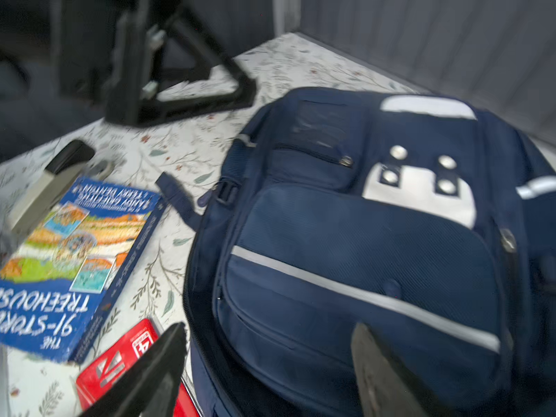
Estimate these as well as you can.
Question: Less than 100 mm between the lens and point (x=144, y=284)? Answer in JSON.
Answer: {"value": false}

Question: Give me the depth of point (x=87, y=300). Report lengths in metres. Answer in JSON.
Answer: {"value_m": 0.251}

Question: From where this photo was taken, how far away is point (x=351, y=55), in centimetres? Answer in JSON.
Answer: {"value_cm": 57.6}

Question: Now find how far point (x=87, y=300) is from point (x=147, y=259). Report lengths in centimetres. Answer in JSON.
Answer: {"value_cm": 7.0}

